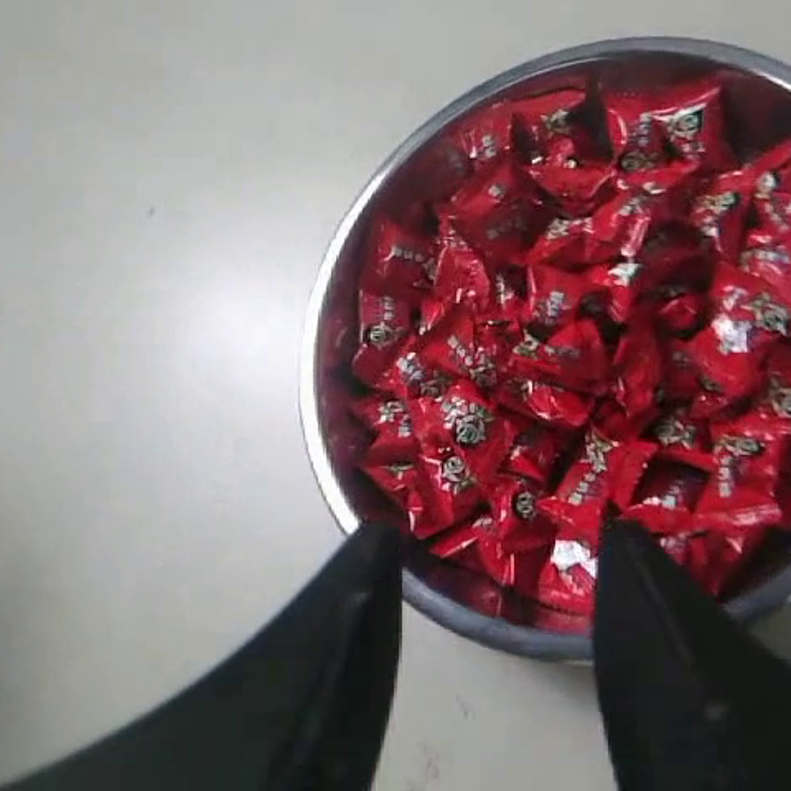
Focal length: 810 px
**Question:** How far does the hand have to reach forward to get level with the steel bowl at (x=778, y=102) (inches)?
**Answer:** Approximately 8.3 inches.

**Question:** to point at the steel bowl how must the gripper move in left right and up down
Use inches.
**Answer:** 4.1 inches to the right; 2.2 inches up.

